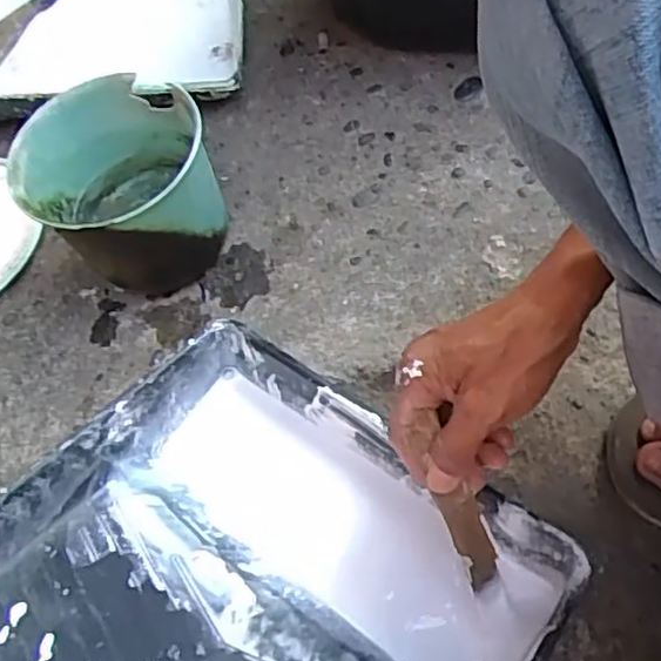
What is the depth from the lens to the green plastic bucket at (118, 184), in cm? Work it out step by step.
Opposite edges: (8, 184), (219, 184)
Physical span parallel to the image plane ≈ 16.6 cm
Apparent span = 219 − 8 = 211 px
Focal length ≈ 720 px
Distance = focal length × physical span ÷ apparent span = 720 × 16.6 ÷ 211 = 56.6 cm
